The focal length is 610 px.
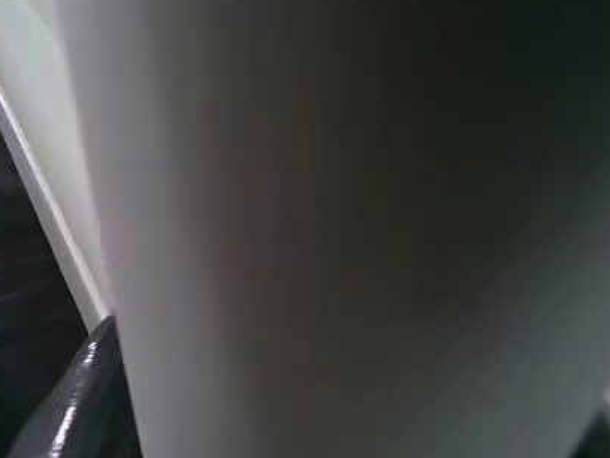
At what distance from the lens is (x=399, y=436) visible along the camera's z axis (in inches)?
2.25

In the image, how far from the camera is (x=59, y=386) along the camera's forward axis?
0.214ft

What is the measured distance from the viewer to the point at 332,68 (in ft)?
0.137

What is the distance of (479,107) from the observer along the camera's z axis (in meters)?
0.043

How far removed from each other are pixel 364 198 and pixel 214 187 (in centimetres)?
1.2

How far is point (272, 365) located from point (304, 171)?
0.019m

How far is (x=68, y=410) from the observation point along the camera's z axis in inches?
2.39

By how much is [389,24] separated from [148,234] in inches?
1.09

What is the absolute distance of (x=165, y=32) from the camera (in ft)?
0.143

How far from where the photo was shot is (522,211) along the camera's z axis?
4.7cm

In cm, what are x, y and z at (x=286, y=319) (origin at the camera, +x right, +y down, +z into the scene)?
(-0.2, 0.8, 5.1)

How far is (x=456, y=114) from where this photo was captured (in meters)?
0.043

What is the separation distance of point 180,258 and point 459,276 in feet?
0.077

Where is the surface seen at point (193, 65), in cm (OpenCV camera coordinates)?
(-0.8, -1.2, 4.4)

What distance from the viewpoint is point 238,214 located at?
0.158 ft

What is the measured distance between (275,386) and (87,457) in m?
0.021

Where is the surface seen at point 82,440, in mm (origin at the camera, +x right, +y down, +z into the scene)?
(-22, 21, 58)
